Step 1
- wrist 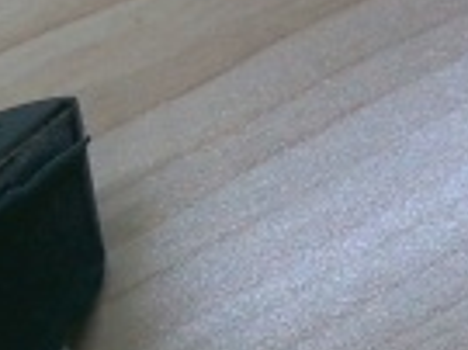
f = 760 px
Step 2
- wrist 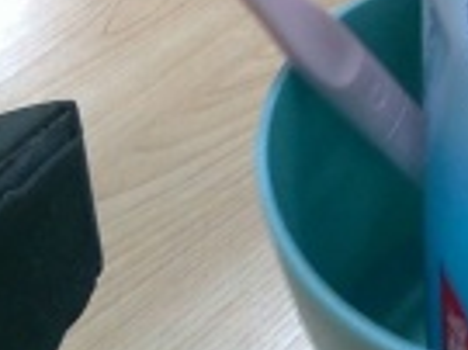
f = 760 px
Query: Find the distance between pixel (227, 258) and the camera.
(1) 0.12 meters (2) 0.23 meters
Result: (2) 0.23 meters
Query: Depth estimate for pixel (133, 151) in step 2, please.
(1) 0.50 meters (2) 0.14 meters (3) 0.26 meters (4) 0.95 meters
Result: (3) 0.26 meters
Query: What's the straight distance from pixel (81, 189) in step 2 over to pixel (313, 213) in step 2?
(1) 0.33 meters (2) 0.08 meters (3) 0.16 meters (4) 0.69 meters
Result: (2) 0.08 meters
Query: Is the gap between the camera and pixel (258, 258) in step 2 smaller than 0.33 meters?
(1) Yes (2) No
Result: (1) Yes
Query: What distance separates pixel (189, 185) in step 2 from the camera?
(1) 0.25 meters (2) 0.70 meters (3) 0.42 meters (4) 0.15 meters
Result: (1) 0.25 meters
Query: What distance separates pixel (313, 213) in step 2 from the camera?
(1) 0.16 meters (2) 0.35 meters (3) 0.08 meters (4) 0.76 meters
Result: (1) 0.16 meters
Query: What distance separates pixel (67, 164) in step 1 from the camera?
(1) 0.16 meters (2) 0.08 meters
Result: (2) 0.08 meters
